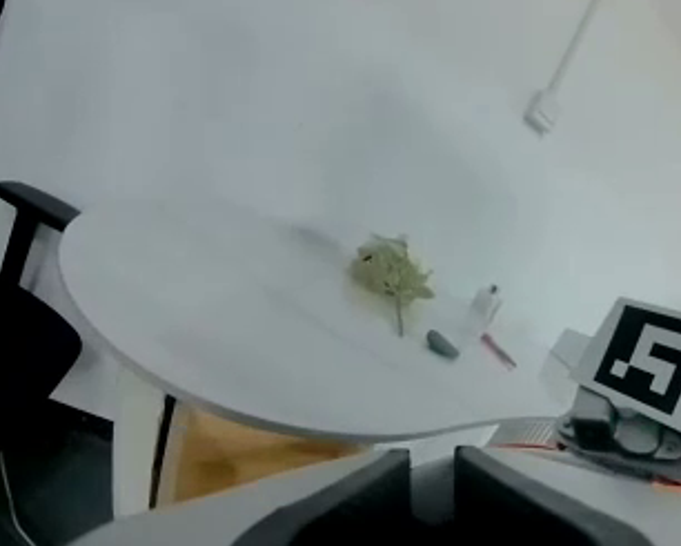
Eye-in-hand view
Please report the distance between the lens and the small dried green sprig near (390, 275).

24.1 inches

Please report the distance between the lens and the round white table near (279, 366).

11.0 inches

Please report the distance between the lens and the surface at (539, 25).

28.2 inches

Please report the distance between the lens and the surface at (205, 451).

15.1 inches

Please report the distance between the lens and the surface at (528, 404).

15.9 inches

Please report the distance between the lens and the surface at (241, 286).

15.5 inches

